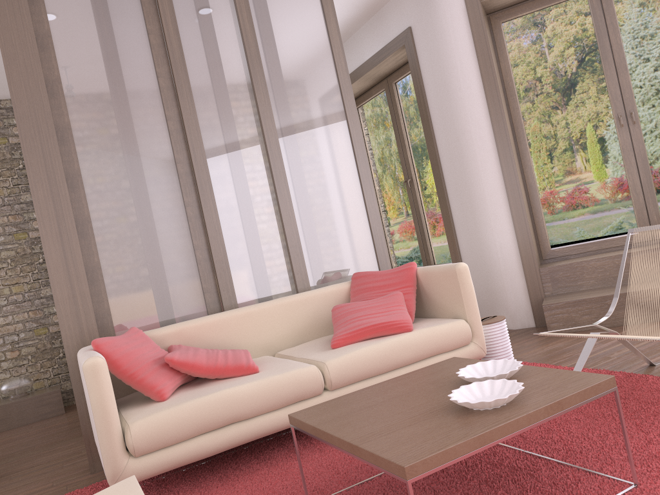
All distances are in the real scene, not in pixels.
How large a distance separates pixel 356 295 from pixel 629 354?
171 cm

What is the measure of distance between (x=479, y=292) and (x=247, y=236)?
232cm

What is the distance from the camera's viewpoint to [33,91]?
11.3ft

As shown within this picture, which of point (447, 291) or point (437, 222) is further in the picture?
point (437, 222)

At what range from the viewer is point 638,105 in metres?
4.71

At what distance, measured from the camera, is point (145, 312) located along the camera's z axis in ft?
12.2

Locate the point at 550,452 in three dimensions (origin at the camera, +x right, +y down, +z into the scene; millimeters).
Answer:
(883, 821, 2294)

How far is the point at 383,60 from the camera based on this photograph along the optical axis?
579 cm

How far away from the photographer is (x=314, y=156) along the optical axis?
424cm

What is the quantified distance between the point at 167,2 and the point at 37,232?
3.18m

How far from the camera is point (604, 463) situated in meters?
2.09

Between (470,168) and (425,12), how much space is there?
147cm

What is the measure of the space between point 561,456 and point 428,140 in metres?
3.64

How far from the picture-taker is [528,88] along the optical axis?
198 inches

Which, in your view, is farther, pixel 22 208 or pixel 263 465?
pixel 22 208

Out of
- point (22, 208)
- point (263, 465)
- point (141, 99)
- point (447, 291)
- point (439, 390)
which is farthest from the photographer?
point (22, 208)

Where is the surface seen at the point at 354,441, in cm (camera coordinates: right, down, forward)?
(8, 61, 179)

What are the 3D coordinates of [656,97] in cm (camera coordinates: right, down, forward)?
(266, -122, 465)

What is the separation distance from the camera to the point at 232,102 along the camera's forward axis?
13.3 feet

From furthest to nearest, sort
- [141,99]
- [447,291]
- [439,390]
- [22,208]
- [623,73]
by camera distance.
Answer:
[22,208]
[623,73]
[141,99]
[447,291]
[439,390]

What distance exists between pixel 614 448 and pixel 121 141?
10.7 ft

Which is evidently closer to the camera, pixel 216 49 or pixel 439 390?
pixel 439 390

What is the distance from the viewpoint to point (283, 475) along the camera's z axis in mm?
2663
